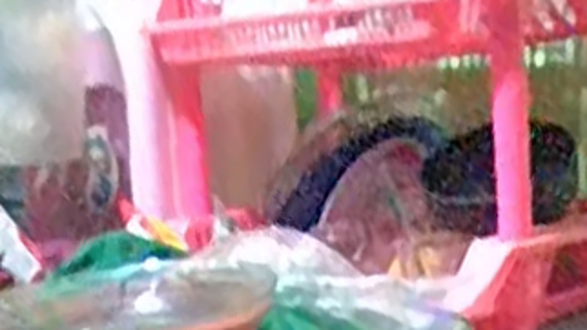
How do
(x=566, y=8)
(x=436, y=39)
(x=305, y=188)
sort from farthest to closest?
(x=305, y=188)
(x=566, y=8)
(x=436, y=39)

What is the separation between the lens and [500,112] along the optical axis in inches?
39.79

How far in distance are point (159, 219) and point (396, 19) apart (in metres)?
0.438

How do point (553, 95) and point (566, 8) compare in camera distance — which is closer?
point (566, 8)

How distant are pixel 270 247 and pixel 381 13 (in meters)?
0.231

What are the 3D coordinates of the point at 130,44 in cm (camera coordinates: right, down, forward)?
(-17.4, -12.8, 128.1)

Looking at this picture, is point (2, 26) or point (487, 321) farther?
point (2, 26)

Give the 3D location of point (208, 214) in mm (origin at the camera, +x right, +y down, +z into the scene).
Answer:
(-94, 55, 1327)

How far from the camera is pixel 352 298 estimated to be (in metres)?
0.909

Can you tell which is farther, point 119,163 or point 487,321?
point 119,163

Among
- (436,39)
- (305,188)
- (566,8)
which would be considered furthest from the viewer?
(305,188)

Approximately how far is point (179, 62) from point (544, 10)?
37.5 centimetres

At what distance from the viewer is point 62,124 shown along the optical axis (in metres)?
1.300

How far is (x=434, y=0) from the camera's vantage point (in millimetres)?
982

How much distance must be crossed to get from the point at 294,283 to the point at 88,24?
1.542 feet

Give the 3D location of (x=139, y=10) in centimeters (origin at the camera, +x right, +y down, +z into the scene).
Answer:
(-16.3, -16.4, 127.1)

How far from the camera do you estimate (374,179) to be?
1242 millimetres

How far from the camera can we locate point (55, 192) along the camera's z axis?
1.331 m

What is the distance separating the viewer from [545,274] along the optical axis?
110.5cm

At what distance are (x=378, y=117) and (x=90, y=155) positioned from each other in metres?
0.326

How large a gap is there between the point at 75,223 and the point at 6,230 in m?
0.250

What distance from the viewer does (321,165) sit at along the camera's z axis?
1.246m

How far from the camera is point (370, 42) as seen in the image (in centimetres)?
104.8
